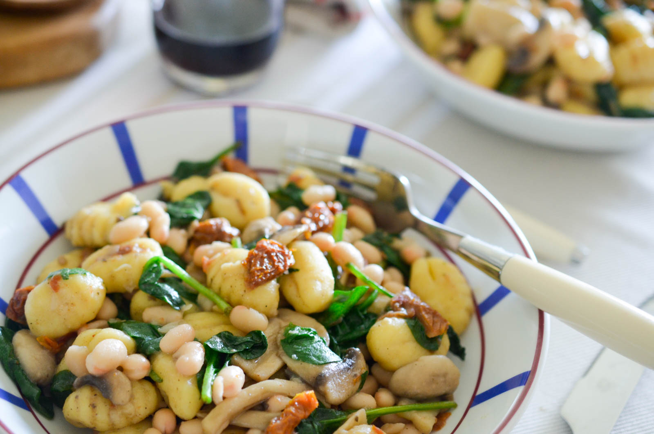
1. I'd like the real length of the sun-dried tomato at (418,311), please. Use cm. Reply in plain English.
My estimate is 2.7 centimetres.
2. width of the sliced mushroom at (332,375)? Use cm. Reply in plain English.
Best guess: 2.9 centimetres.
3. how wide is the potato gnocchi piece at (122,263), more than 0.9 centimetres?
Yes
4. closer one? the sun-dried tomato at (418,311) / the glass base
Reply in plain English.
I'd say the sun-dried tomato.
